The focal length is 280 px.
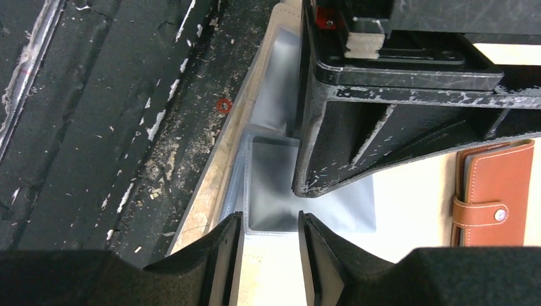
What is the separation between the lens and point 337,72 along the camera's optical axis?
0.07m

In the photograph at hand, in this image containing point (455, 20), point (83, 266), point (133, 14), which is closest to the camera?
point (83, 266)

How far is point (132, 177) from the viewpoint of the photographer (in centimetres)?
15.6

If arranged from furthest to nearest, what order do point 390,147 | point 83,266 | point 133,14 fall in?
point 133,14 > point 390,147 > point 83,266

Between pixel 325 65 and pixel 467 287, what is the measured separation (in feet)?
0.19

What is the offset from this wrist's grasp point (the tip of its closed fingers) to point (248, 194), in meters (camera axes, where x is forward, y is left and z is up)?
(0.026, 0.015, 0.002)

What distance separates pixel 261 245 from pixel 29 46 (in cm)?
16.6

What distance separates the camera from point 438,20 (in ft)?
0.22

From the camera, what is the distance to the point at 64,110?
13.8 centimetres

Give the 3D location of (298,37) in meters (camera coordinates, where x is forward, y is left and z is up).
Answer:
(0.170, -0.014, 0.074)

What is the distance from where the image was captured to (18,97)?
0.13 meters

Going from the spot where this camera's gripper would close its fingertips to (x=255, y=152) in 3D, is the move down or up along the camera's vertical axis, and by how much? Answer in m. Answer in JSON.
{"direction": "up", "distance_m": 0.029}

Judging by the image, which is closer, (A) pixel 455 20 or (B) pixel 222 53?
(A) pixel 455 20

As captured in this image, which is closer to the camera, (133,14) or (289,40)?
(133,14)

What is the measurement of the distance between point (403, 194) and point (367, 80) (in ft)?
0.57

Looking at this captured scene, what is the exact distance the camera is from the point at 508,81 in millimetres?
81

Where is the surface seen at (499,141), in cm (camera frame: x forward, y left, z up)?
(9.8, -8.0, 0.5)

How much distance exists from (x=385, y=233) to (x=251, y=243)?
0.11 meters

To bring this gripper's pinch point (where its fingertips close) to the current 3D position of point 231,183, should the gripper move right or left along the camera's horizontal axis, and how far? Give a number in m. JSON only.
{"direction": "left", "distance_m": 0.026}

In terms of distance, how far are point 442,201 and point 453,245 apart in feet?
0.14

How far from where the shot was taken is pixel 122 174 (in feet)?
0.50

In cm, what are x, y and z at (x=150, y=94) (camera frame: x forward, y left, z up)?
(14.9, 6.8, 3.4)

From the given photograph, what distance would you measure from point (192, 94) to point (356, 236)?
0.516 feet

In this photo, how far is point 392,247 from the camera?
22.8 cm

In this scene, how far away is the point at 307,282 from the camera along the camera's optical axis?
0.12m

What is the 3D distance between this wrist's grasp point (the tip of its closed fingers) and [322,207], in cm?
5.3

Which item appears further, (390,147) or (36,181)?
(36,181)
